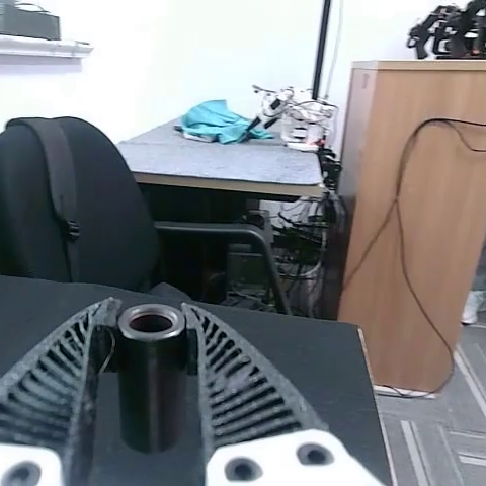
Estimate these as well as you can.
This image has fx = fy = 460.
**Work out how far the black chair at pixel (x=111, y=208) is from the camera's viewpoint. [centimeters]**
90.7cm

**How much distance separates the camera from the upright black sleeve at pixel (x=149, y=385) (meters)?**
0.119m

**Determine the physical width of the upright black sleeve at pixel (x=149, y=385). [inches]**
0.7in

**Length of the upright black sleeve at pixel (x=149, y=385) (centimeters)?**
4.2cm

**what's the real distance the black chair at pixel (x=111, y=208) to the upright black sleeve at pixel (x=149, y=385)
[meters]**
0.804m

